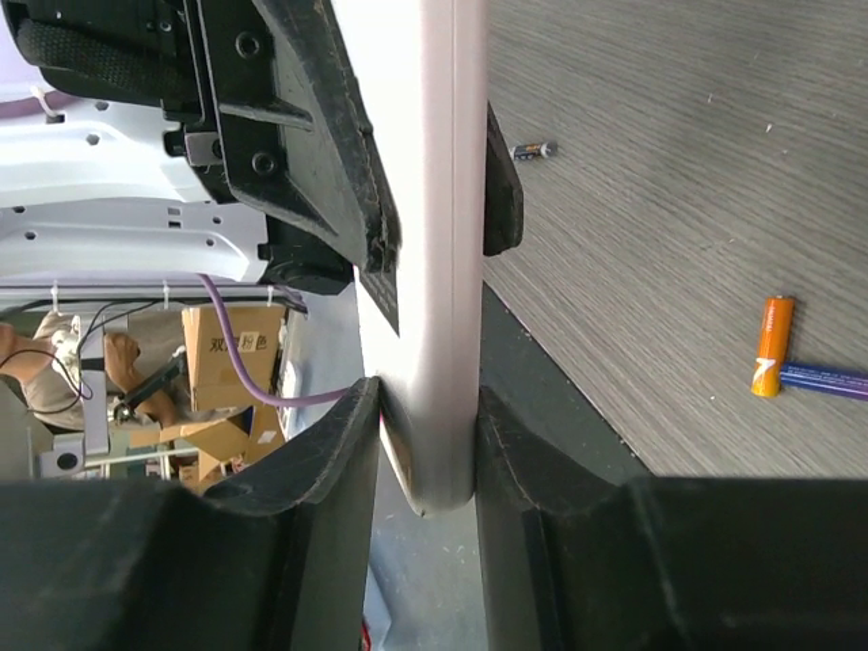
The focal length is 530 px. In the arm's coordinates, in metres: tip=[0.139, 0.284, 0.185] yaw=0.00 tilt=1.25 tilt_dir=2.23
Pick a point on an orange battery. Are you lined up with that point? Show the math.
Orange battery: at (779, 308)
Spot straight below the gripper: (755, 366)
Error right in the picture: about 0.009 m
Error up in the picture: about 0.024 m
Picture right, in the arm's axes = (cos(yaw), sin(yaw)) = (cos(0.00), sin(0.00)) = (1.000, 0.000)
Picture up, in the arm's axes = (-sin(yaw), cos(yaw)) = (0.000, 1.000)
Move = error right * picture right + error up * picture up = 0.009 * (1.000, 0.000) + 0.024 * (0.000, 1.000) = (0.009, 0.024) m
Target = tip + move = (0.139, 0.284) + (0.009, 0.024) = (0.148, 0.308) m
Distance to move = sqrt(0.009^2 + 0.024^2) = 0.026 m
Lined up (within 0.02 m)? 0.026 >= 0.02, so no
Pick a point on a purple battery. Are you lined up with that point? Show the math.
Purple battery: at (818, 379)
Spot straight below the gripper: (755, 366)
Error right in the picture: about 0.024 m
Error up in the picture: about -0.003 m
Picture right, in the arm's axes = (cos(yaw), sin(yaw)) = (cos(0.00), sin(0.00)) = (1.000, 0.000)
Picture up, in the arm's axes = (-sin(yaw), cos(yaw)) = (0.000, 1.000)
Move = error right * picture right + error up * picture up = 0.024 * (1.000, 0.000) + (-0.003) * (0.000, 1.000) = (0.024, -0.003) m
Target = tip + move = (0.139, 0.284) + (0.024, -0.003) = (0.163, 0.281) m
Distance to move = sqrt(0.024^2 + (-0.003)^2) = 0.024 m
Lined up (within 0.02 m)? 0.024 >= 0.02, so no
